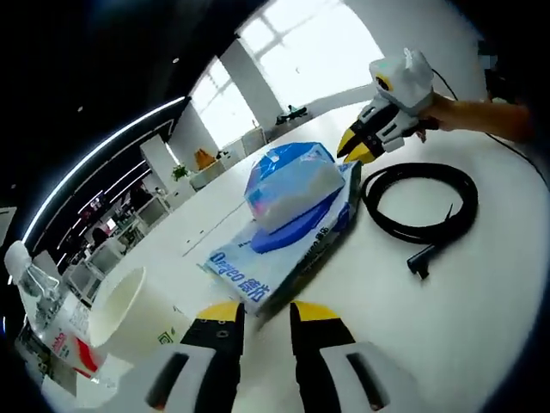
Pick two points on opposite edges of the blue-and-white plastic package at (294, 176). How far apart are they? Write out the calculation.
True span ≈ 10.2 cm
Edges: (248, 205), (330, 155)
Apparent span = √((330 - 248)² + (205 - 155)²) = 96 px
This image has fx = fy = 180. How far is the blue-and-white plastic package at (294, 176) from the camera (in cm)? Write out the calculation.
Depth = focal length · true span / apparent span = 180 · 10.2 / 96 = 19.1 cm
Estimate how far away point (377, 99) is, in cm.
19.2
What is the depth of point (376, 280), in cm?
10.8
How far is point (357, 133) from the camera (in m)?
0.223
